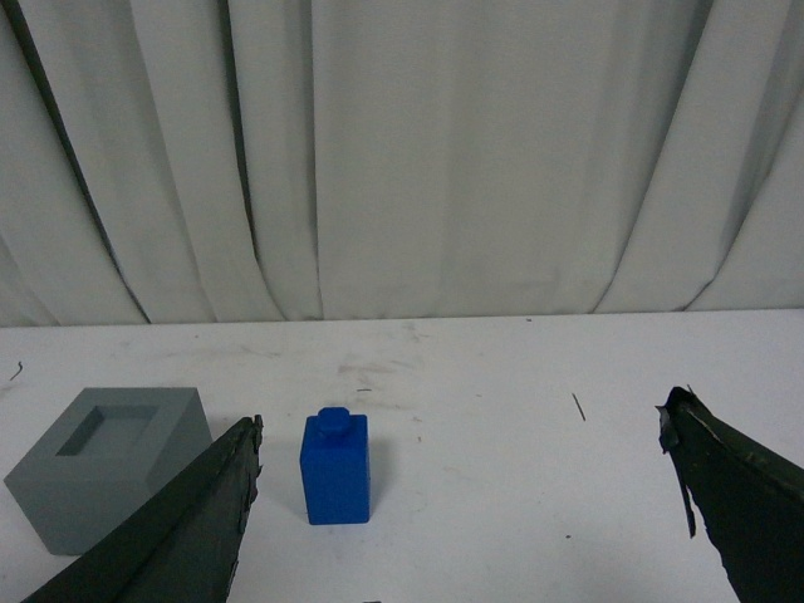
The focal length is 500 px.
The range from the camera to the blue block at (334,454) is 0.335 m.
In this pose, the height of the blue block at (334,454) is 0.089 m.
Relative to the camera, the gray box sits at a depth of 0.351 m.
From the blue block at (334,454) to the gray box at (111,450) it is 0.162 m.
